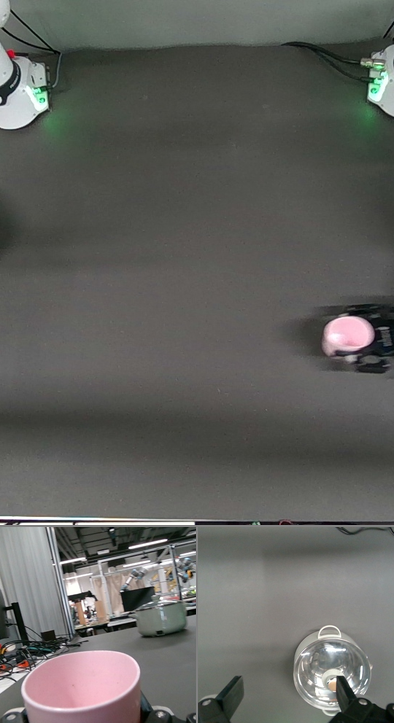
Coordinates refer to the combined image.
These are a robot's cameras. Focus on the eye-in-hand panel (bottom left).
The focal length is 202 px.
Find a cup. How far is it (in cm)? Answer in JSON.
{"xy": [81, 702], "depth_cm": 14.4}
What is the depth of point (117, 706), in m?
0.088
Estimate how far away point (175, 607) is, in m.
0.909
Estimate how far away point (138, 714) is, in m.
0.104
